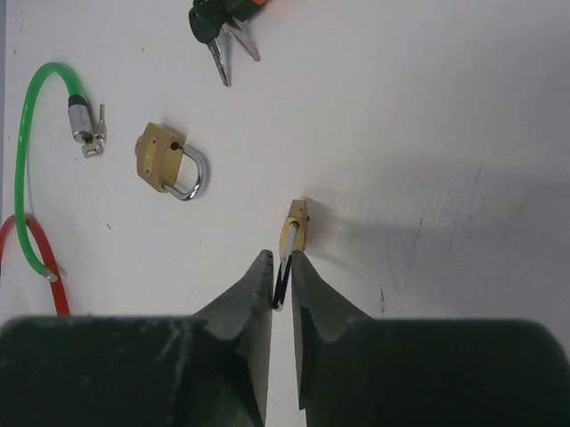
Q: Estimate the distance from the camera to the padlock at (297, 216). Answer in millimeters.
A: 181 millimetres, roughly.
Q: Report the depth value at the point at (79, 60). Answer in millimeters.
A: I'd say 414 millimetres.
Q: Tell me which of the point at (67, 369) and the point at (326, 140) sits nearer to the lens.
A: The point at (67, 369) is closest.
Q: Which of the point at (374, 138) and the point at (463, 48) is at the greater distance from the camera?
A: That would be the point at (374, 138).
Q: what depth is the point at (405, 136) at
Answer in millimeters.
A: Somewhere near 162 millimetres.
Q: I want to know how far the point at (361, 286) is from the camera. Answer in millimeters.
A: Somewhere near 179 millimetres.
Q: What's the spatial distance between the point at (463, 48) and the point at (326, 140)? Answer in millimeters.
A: approx 76 millimetres
